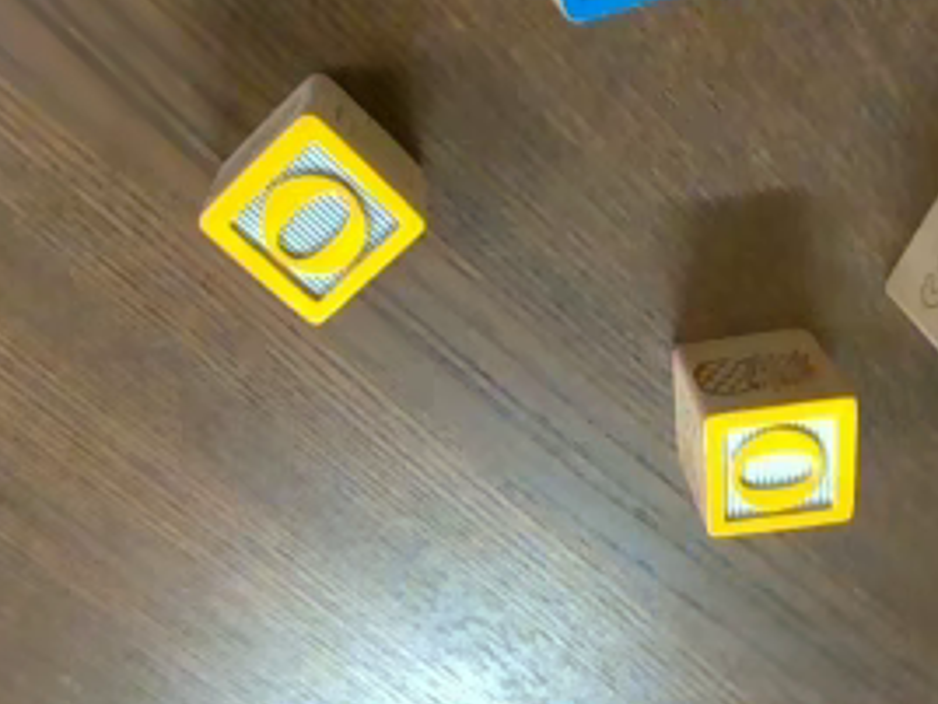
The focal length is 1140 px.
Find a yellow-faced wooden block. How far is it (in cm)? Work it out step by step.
Position in the image: (761, 394)
Edges: (759, 332), (776, 531)
Size in pixels = √((776 − 759)² + (531 − 332)²) = 200 px
Actual size ≈ 4.2 cm
Distance = focal length × actual size / size in pixels = 1140 × 4.2 / 200 = 23.9 cm
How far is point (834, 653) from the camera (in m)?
0.29
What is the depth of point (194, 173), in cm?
23.4
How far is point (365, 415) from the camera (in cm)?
25.9
